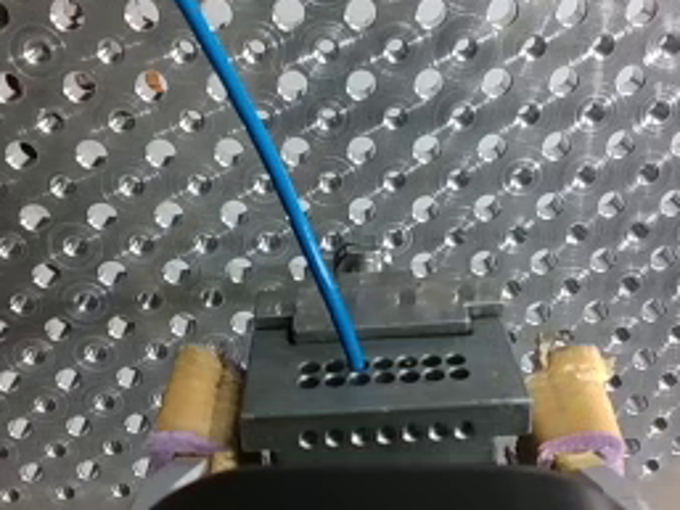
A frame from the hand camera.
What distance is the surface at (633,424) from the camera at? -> 29.3 cm from the camera.
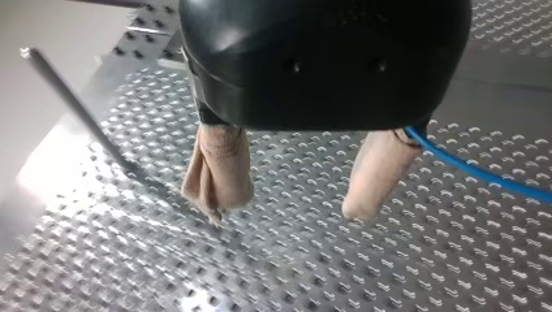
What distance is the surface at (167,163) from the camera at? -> 41.2 cm from the camera.
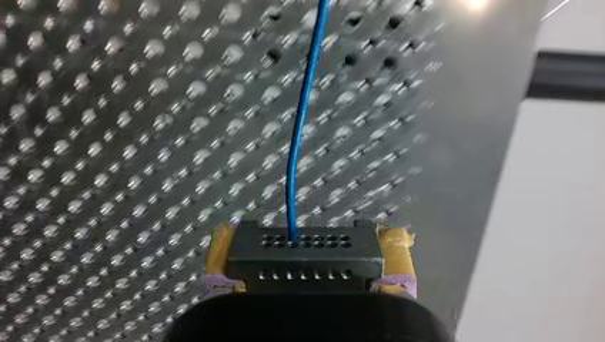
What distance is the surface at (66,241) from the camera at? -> 27.9 cm from the camera.
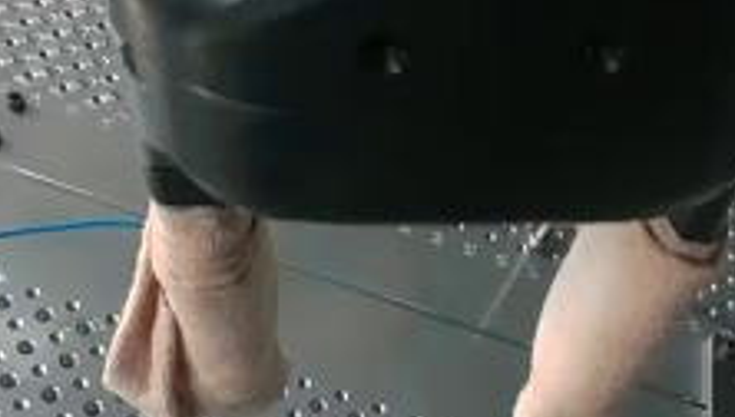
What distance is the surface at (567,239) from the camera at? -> 60.7 cm from the camera.
